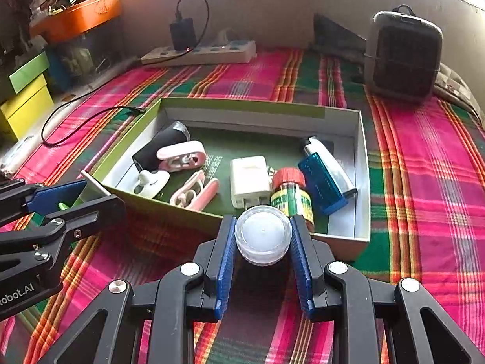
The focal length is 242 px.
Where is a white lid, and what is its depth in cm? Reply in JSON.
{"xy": [262, 239], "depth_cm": 10.6}
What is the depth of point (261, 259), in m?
0.103
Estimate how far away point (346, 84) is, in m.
0.363
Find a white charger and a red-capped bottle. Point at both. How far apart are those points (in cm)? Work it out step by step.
White charger: at (249, 179), depth ≈ 19.7 cm
Red-capped bottle: at (291, 191), depth ≈ 17.2 cm
Offset in the image plane ≈ 3.2 cm
Depth offset = 19.7 - 17.2 = 2.5 cm
Distance = sqrt(offset in the image plane^2 + depth offset^2) = sqrt(3.2^2 + 2.5^2) = 4.1 cm
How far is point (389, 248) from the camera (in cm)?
16.3
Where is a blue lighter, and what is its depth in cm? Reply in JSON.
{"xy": [322, 179], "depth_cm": 19.4}
